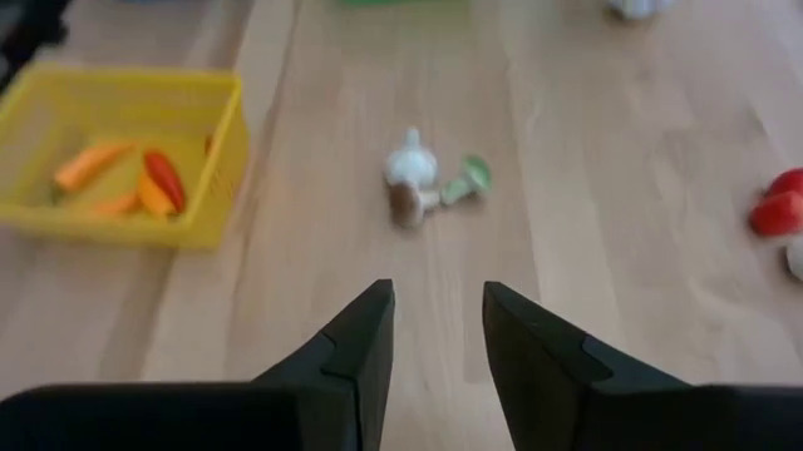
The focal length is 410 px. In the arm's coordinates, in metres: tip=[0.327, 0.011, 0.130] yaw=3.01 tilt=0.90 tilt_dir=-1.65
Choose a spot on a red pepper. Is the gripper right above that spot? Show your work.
Red pepper: at (159, 168)
Spot straight below the gripper: (436, 385)
Error right in the image ≈ -0.189 m
Error up in the image ≈ 0.138 m
Image right, in the arm's axes = (cos(yaw), sin(yaw)) = (cos(3.01), sin(3.01)) = (-0.991, 0.131)
Image up, in the arm's axes = (-sin(yaw), cos(yaw)) = (-0.131, -0.991)
Move = error right · image right + error up · image up = -0.189 · (-0.991, 0.131) + 0.138 · (-0.131, -0.991) = (0.169, -0.162) m
Goal = tip + move = (0.327, 0.011) + (0.169, -0.162) = (0.496, -0.151) m
Length of the move = √(0.169² + (-0.162)²) = 0.234 m
Lined up (within 0.02 m)? 0.234 ≥ 0.02, so no
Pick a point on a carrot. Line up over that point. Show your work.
Carrot: at (98, 155)
Spot straight below the gripper: (436, 385)
Error right in the image ≈ -0.241 m
Error up in the image ≈ 0.153 m
Image right, in the arm's axes = (cos(yaw), sin(yaw)) = (cos(3.01), sin(3.01)) = (-0.991, 0.131)
Image up, in the arm's axes = (-sin(yaw), cos(yaw)) = (-0.131, -0.991)
Move = error right · image right + error up · image up = -0.241 · (-0.991, 0.131) + 0.153 · (-0.131, -0.991) = (0.219, -0.183) m
Goal = tip + move = (0.327, 0.011) + (0.219, -0.183) = (0.546, -0.172) m
Length of the move = √(0.219² + (-0.183)²) = 0.285 m
Lined up before moving (within 0.02 m)? 0.285 ≥ 0.02, so no
